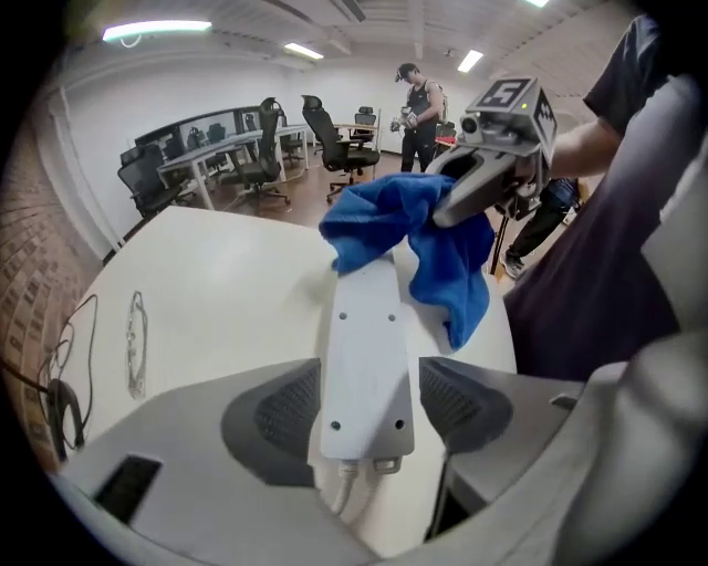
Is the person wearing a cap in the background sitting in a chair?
No, that person is standing.
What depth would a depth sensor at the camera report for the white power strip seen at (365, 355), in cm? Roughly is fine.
10
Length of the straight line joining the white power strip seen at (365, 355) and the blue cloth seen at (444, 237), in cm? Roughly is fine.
12
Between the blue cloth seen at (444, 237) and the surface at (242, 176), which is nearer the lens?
blue cloth seen at (444, 237)
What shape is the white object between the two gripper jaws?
A long rectangle
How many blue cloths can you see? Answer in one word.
One
